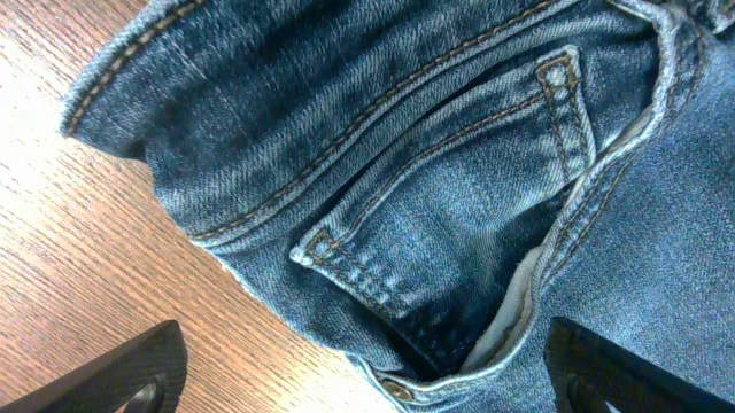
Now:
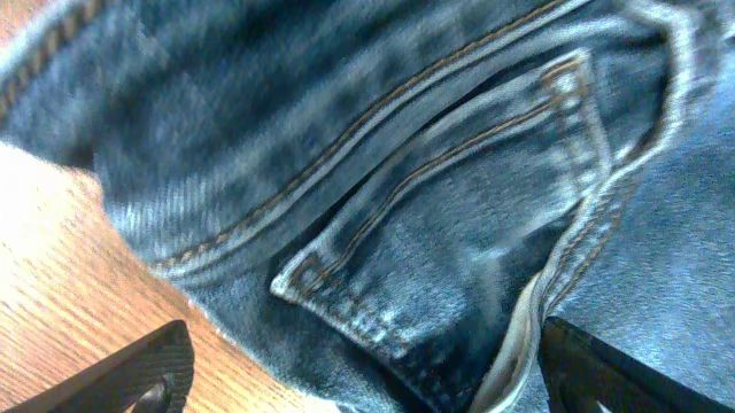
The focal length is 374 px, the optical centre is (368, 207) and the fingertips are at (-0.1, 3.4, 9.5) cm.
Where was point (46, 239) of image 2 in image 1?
[101, 208]
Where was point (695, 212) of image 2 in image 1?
[683, 195]
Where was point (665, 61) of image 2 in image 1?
[653, 55]
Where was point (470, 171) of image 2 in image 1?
[466, 155]
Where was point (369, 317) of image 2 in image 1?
[374, 283]
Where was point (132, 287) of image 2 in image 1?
[172, 250]
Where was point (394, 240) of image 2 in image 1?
[397, 216]
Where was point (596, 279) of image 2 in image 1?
[585, 255]
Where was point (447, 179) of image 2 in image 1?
[445, 163]
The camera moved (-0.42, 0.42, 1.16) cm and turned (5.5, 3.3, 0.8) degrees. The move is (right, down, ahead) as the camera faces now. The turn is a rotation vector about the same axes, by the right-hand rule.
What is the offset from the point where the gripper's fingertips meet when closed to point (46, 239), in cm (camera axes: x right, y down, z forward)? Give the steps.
Match in image 1: (101, 208)
Lens distortion: small
Without the rotation = (101, 208) rotated by (-5.5, -3.3, -0.8) degrees = (66, 249)
Disparity in x = 66 - 46 = 20 px
Pixels from centre = 66 - 368 = -302 px
Depth = (focal length * move right - pixels from centre * move ahead) / disparity = (374 * (-0.42) - (-302) * 1.16) / 20 = (-157.08 - (-350.32)) / 20 = 193.24 / 20 = 9.7 cm
Right of the camera = (x - centre x) * depth / focal length = (46 - 368) * 9.7 / 374 = -8.4 cm
Down from the camera = (y - centre y) * depth / focal length = (239 - 207) * 9.7 / 374 = 0.8 cm
Offset = (right, down, depth) - fingertips = (-8.4, 0.8, 9.7) - (-0.1, 3.4, 9.5) = (-8.3, -2.6, 0.2) cm
Between the fingers? no
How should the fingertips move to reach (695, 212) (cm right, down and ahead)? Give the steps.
Match in image 1: (683, 195)
Lens distortion: small
Without the rotation = (683, 195) rotated by (-5.5, -3.3, -0.8) degrees = (648, 227)
Disparity in x = 648 - 695 = -47 px
Pixels from centre = 648 - 368 = 280 px
Depth = (focal length * move right - pixels from centre * move ahead) / disparity = (374 * (-0.42) - 280 * 1.16) / (-47) = (-157.08 - 324.8) / (-47) = -481.88 / (-47) = 10.3 cm
Right of the camera = (x - centre x) * depth / focal length = (695 - 368) * 10.3 / 374 = 9.0 cm
Down from the camera = (y - centre y) * depth / focal length = (212 - 207) * 10.3 / 374 = 0.1 cm
Offset = (right, down, depth) - fingertips = (9.0, 0.1, 10.3) - (-0.1, 3.4, 9.5) = (9.1, -3.3, 0.8) cm
Between the fingers? no
